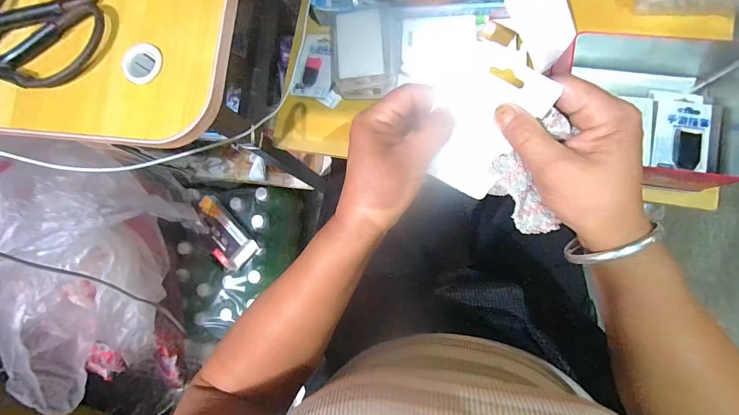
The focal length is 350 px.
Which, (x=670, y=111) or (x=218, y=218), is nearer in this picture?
(x=670, y=111)

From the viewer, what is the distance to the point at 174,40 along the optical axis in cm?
25.3

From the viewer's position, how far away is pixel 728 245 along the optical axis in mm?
908

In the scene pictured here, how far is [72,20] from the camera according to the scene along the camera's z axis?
0.855 ft

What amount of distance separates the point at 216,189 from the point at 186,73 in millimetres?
661

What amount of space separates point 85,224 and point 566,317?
1.981 ft

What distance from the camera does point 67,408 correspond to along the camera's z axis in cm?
56.6

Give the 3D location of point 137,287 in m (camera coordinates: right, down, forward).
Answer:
(-0.414, 0.143, 0.629)

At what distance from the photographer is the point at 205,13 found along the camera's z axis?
0.832 ft

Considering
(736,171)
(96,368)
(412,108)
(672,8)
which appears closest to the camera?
(412,108)

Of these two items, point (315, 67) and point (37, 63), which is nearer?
point (37, 63)

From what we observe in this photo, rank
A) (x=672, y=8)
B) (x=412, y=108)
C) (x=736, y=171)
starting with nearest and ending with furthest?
(x=412, y=108)
(x=736, y=171)
(x=672, y=8)

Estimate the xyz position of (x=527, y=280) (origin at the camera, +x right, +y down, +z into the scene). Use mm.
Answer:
(172, 80, 384)

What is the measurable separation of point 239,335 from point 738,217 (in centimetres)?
121.5

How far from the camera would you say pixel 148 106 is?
250mm

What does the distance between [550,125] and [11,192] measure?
0.723 metres

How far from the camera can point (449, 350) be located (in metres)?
0.306

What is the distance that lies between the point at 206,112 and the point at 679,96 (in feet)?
1.790

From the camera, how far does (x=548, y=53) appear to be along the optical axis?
473 mm

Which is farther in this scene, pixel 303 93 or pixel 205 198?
pixel 205 198

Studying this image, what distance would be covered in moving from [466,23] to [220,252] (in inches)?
26.38

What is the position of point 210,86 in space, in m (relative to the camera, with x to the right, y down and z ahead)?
(-0.111, -0.084, 0.246)

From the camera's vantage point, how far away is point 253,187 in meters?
0.855
